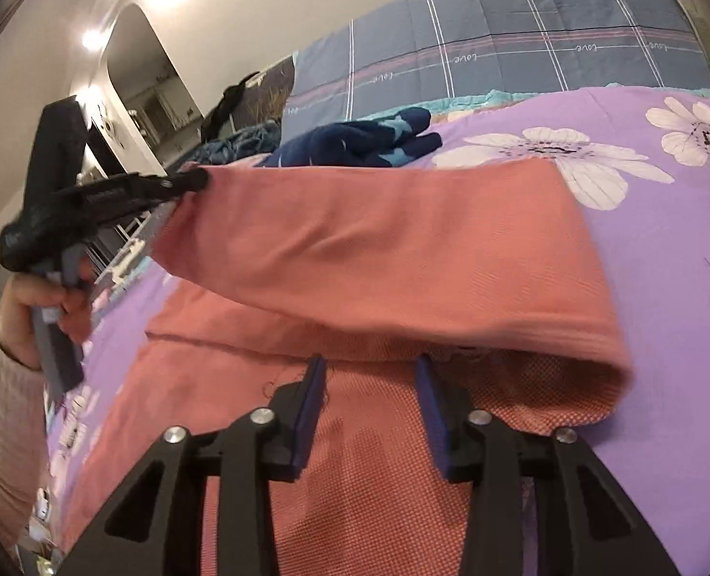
deeper of the spot at pixel (384, 53) and the spot at pixel (541, 149): The spot at pixel (384, 53).
Euclidean the spot at pixel (541, 149)–the spot at pixel (178, 193): 31.9 cm.
the spot at pixel (178, 193)/the spot at pixel (614, 253) farther from lens: The spot at pixel (178, 193).
distance from camera to the spot at pixel (560, 391): 8.6 cm.
